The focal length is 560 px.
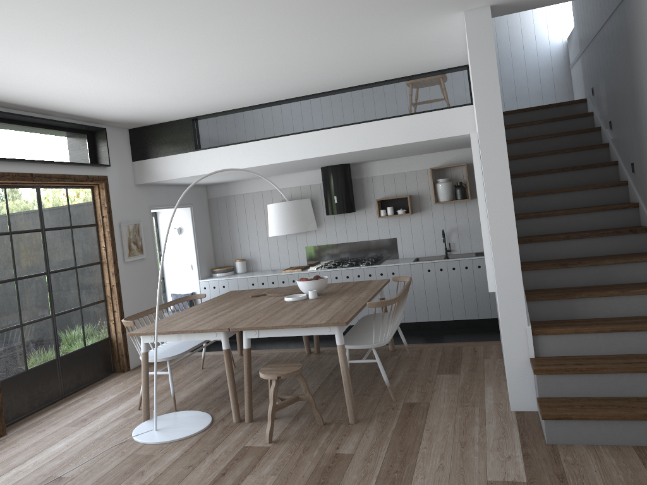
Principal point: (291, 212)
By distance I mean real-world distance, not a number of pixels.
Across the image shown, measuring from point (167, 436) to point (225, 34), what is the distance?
9.76 feet

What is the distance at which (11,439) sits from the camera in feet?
15.1

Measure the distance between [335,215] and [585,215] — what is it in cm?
380

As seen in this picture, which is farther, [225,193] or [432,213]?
[225,193]

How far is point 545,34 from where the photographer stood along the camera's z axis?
7.10 m

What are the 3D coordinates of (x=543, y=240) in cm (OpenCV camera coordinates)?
(207, 23, 460)

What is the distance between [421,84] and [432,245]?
2603 mm

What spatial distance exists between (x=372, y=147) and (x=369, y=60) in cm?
119

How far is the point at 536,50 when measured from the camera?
281 inches

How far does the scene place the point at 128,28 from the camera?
3.49 m

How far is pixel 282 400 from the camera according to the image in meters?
4.16

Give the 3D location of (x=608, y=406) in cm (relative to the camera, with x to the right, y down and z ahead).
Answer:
(192, 117, 337)

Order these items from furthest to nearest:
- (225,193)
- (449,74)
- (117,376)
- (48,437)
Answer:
(225,193) > (117,376) > (449,74) > (48,437)

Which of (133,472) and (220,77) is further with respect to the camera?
(220,77)

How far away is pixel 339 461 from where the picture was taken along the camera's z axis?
348 centimetres

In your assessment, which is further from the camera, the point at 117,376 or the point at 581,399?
the point at 117,376

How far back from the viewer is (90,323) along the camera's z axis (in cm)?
608

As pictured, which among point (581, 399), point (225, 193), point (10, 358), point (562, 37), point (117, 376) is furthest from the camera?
point (225, 193)

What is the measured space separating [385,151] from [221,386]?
124 inches

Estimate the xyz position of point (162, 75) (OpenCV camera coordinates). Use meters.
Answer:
(-1.08, -1.14, 4.66)

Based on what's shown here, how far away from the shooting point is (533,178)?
5374 millimetres

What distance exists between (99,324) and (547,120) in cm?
540

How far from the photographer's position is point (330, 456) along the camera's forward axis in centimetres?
357
